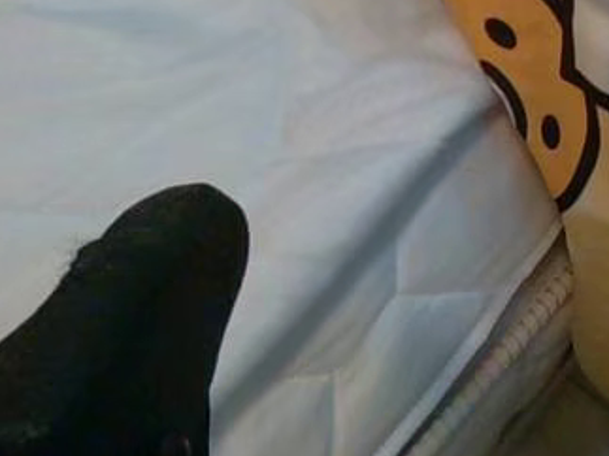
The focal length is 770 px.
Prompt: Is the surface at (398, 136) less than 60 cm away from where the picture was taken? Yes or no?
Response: Yes

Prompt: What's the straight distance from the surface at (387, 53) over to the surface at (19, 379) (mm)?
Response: About 234 mm.

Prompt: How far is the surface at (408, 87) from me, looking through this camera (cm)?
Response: Approximately 27.6 cm.

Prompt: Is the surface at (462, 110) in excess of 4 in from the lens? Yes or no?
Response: Yes

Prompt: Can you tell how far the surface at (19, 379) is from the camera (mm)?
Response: 67 mm or so.

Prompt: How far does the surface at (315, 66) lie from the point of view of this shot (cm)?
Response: The depth is 28.5 cm.

